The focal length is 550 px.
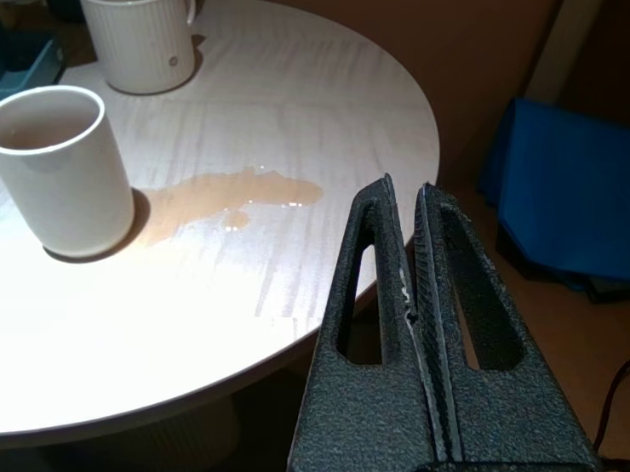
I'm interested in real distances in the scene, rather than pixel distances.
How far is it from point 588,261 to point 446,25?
1.278ft

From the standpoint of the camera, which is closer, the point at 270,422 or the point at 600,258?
the point at 600,258

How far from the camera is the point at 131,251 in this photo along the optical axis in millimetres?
407

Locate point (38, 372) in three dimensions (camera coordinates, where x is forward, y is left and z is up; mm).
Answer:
(339, 162, -80)

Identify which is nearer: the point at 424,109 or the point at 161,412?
the point at 161,412

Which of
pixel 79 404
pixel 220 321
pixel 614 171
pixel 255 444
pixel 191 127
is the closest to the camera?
pixel 79 404

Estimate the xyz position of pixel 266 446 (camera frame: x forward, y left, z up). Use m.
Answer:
(0.881, 0.076, -0.333)

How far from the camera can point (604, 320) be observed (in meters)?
0.685

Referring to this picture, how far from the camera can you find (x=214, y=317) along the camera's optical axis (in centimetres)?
36.2

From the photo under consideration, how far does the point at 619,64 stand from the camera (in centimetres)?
72.2

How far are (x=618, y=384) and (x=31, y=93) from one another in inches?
26.08

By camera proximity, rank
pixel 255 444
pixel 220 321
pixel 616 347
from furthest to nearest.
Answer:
pixel 255 444
pixel 616 347
pixel 220 321

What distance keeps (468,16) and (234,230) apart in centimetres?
53.7

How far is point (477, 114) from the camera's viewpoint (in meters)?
0.876

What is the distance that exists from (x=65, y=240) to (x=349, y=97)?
11.67 inches

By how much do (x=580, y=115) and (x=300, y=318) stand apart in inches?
24.23

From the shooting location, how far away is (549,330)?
2.226 feet

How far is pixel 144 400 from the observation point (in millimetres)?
322

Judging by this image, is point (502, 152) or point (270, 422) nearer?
point (502, 152)

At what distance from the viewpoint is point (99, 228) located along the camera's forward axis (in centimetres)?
38.8

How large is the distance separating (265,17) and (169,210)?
35.6 cm

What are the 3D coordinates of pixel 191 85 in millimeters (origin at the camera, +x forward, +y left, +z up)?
(569, 125, 155)

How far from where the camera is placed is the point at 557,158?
0.727m
